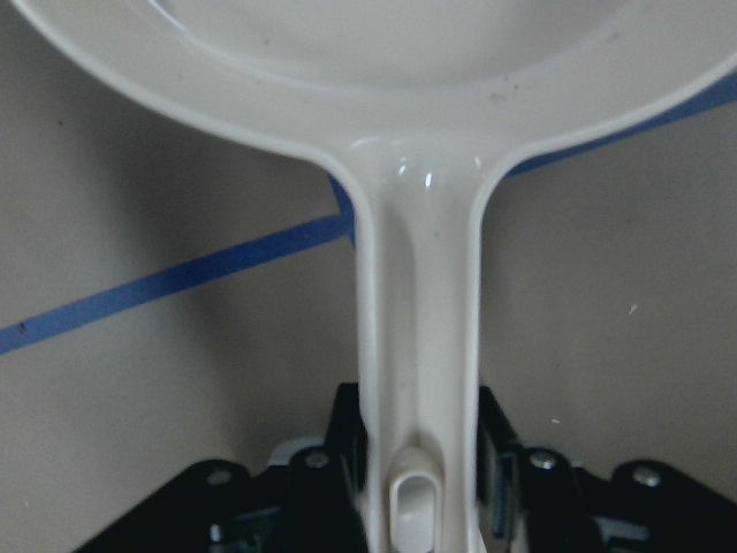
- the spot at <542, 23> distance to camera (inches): 6.0
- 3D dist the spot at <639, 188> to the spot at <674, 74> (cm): 7.4
